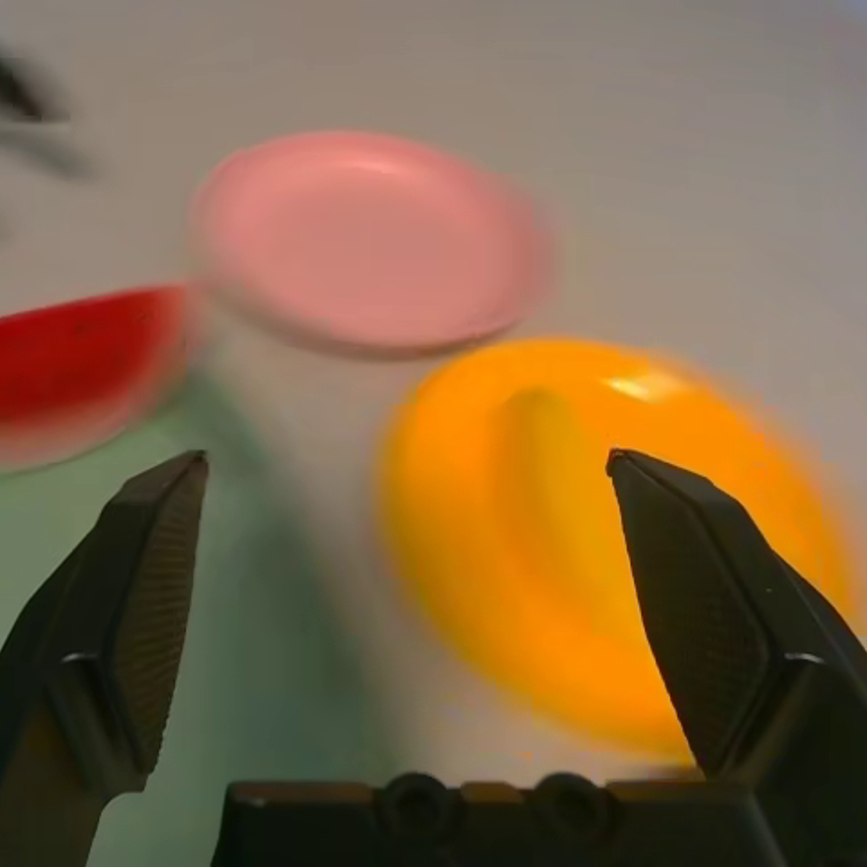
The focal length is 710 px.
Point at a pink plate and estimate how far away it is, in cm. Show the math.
Location: (365, 239)
Edge pixels: (193, 222), (541, 257)
Apparent size = sqrt((541 - 193)**2 + (257 - 222)**2) = 350 px
True size ~ 18.9 cm
Distance from the camera = focal length * true size / apparent size = 710 * 18.9 / 350 = 38.3 cm
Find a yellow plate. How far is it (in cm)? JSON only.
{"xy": [501, 519], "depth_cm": 28.4}
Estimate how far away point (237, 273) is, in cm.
37.0
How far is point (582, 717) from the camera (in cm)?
24.3
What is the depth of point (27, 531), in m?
0.260
